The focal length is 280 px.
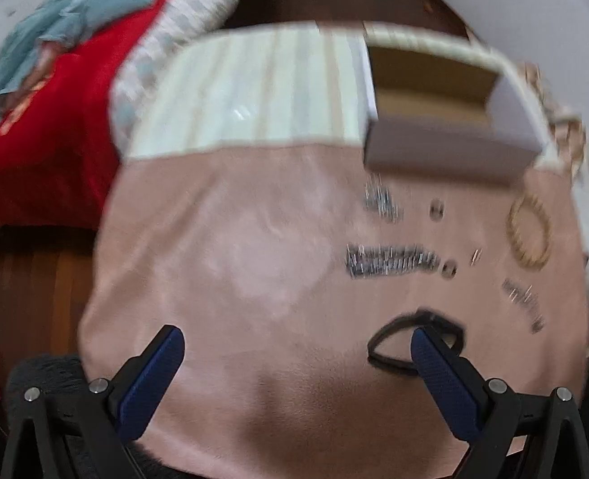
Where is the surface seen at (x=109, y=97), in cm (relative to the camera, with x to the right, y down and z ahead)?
(-27.3, -21.1, 29.9)

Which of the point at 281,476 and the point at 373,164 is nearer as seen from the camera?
the point at 281,476

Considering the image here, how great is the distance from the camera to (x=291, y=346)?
21.0 centimetres

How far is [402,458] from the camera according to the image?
16.6cm

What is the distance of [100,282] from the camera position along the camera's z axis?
0.23 metres

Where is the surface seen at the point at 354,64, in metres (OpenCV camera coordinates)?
(0.079, -0.231, 0.305)

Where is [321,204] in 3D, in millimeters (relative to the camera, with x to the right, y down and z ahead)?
(25, -32, 246)

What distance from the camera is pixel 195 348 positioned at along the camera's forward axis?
215 millimetres

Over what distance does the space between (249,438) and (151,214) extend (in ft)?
0.77

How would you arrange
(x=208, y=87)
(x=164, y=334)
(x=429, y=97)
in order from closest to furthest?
(x=164, y=334)
(x=429, y=97)
(x=208, y=87)

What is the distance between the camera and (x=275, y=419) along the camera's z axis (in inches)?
7.49

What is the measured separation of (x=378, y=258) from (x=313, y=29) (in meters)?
0.37

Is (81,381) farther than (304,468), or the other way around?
(81,381)

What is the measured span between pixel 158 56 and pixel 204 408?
506mm

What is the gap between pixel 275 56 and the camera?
1.064ft

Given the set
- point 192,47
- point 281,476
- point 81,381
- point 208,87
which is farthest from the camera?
point 192,47

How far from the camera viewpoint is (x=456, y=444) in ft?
0.53

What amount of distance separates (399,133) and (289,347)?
0.19m

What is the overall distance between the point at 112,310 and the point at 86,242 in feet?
2.62

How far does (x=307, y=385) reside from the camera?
198mm

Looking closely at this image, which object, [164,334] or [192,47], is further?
[192,47]

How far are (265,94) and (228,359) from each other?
0.29 m

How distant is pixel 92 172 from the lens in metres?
0.37
